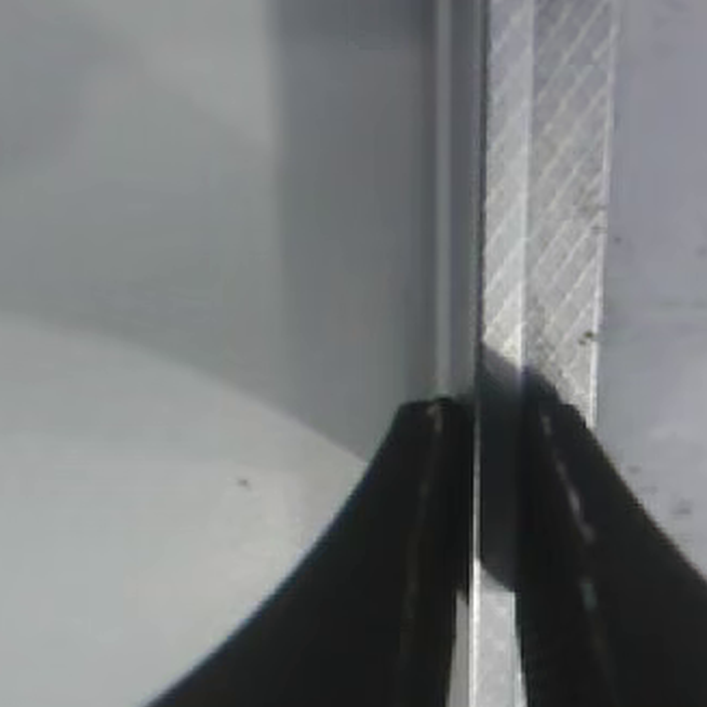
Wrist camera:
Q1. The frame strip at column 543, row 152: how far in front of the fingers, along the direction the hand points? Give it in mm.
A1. Roughly 7 mm.

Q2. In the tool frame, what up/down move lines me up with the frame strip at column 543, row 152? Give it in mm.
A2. 41 mm up.

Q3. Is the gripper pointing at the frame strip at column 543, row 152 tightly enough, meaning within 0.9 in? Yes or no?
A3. No.

